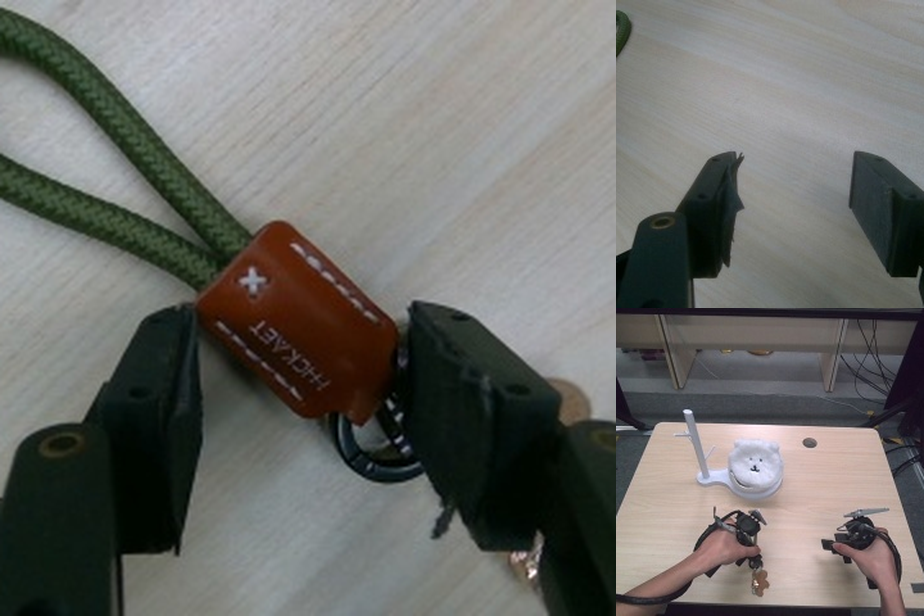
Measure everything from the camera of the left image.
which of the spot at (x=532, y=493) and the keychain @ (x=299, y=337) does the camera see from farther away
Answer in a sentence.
Of the spot at (x=532, y=493) and the keychain @ (x=299, y=337), the one farther from the camera is the keychain @ (x=299, y=337).
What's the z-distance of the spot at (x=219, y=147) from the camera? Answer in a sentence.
The distance from the camera to the spot at (x=219, y=147) is 4.1 inches.
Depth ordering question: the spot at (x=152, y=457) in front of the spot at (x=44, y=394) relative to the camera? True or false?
True
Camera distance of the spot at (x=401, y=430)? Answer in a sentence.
The distance from the camera to the spot at (x=401, y=430) is 4.3 inches.
